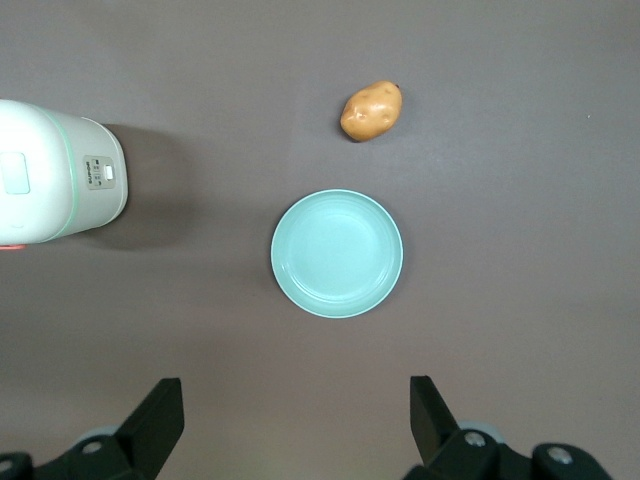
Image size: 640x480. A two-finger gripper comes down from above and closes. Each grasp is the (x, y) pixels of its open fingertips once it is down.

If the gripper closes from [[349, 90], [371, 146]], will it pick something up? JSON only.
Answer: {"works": true}

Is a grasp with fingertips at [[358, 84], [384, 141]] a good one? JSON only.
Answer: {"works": true}

